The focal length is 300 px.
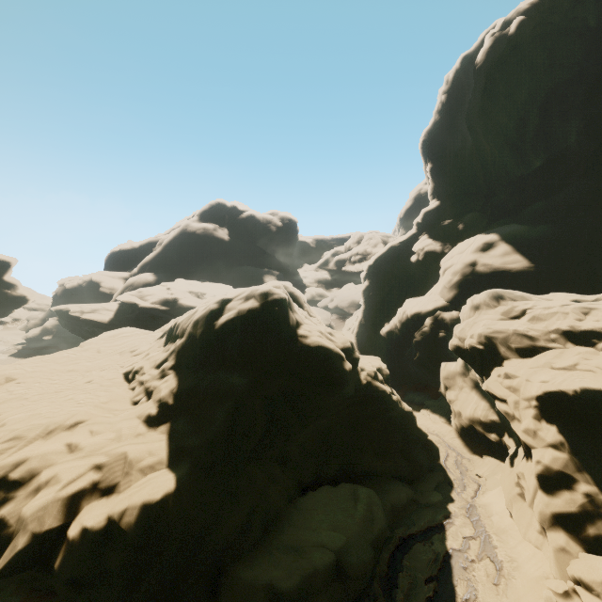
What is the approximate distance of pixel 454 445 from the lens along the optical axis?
2295 cm

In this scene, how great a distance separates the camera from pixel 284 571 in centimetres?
973

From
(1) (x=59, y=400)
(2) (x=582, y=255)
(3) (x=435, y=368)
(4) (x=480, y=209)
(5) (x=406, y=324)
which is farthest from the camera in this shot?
(4) (x=480, y=209)

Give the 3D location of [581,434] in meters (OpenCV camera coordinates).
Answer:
(11.84, 5.61, 12.69)

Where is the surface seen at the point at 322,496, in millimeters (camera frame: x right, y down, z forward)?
(924, 8526, 13148)

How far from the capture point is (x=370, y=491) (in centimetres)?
1356

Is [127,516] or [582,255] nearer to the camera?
[127,516]

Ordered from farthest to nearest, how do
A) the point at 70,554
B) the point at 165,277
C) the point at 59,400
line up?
1. the point at 165,277
2. the point at 59,400
3. the point at 70,554

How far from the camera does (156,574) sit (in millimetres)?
8133

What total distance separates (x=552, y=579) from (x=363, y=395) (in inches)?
341

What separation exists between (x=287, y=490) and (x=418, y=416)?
820 inches

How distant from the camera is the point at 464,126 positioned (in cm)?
3853

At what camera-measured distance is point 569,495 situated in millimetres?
11398

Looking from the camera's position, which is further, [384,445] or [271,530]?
[384,445]

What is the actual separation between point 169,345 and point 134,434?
539 cm

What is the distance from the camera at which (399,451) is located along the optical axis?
17406 mm

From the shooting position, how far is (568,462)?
12.0m

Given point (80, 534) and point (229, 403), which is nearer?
point (80, 534)

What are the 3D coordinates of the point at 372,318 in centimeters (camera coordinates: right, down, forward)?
(1023, 247, 4278)

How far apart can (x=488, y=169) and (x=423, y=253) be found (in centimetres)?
1359

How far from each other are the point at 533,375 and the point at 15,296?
48.9 m

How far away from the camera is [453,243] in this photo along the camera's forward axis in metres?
36.2

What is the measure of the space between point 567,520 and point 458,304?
21781 millimetres
